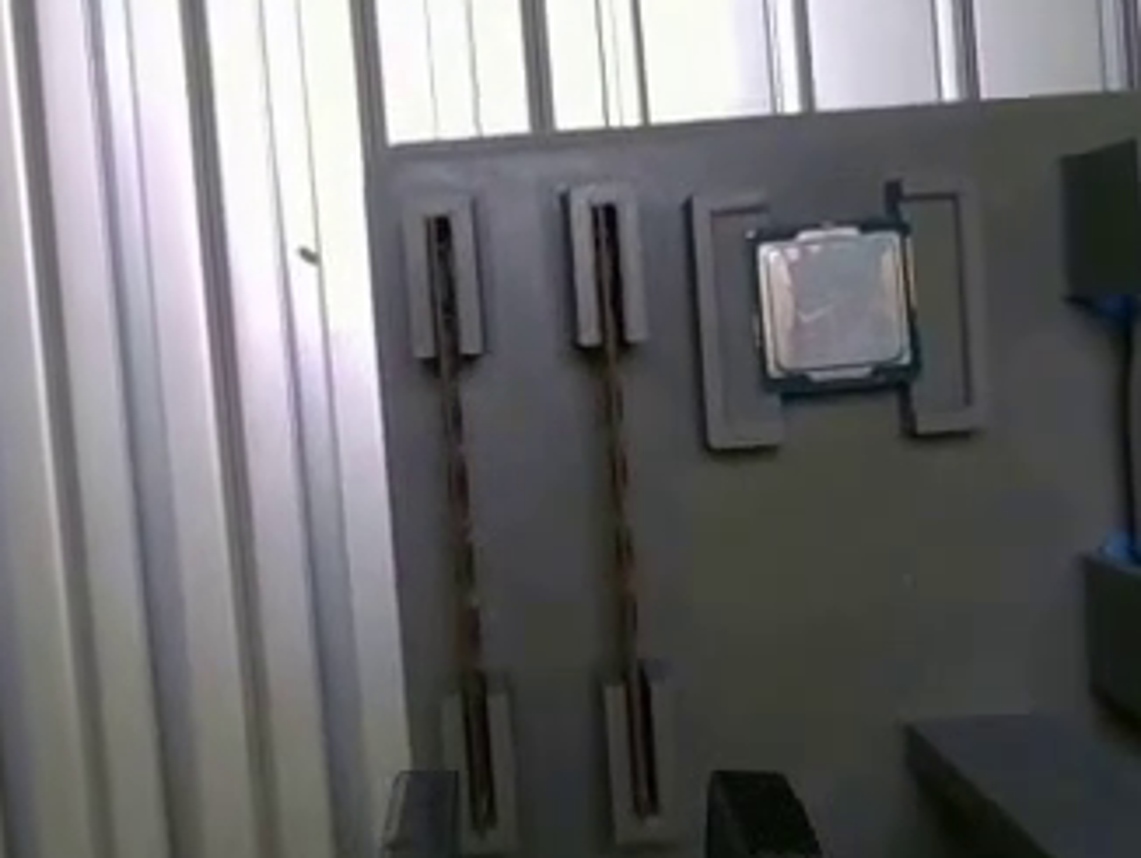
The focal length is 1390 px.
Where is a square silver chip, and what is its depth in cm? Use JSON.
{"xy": [831, 281], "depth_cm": 30.8}
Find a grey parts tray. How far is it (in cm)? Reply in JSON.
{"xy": [855, 569], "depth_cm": 32.2}
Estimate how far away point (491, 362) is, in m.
0.320
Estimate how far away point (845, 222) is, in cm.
31.5
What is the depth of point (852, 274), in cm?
30.8
